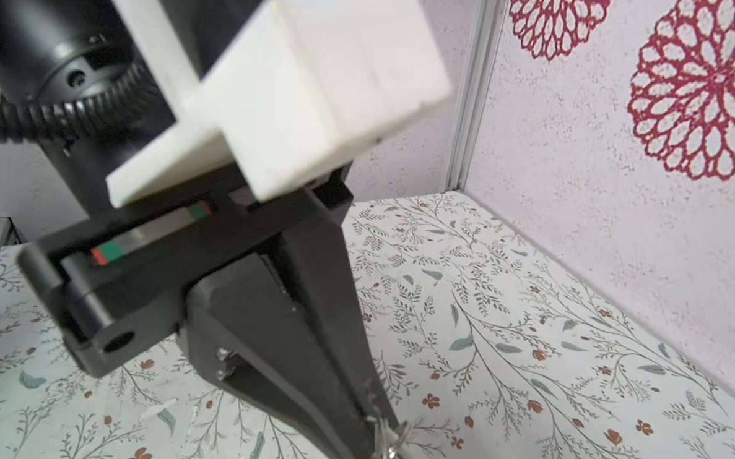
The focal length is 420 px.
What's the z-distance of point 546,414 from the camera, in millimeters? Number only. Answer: 383
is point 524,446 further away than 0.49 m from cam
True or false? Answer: False.
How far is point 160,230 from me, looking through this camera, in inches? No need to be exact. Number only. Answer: 4
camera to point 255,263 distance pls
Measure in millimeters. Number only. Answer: 118
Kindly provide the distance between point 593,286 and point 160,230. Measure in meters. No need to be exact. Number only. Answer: 0.63
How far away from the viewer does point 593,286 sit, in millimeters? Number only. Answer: 596
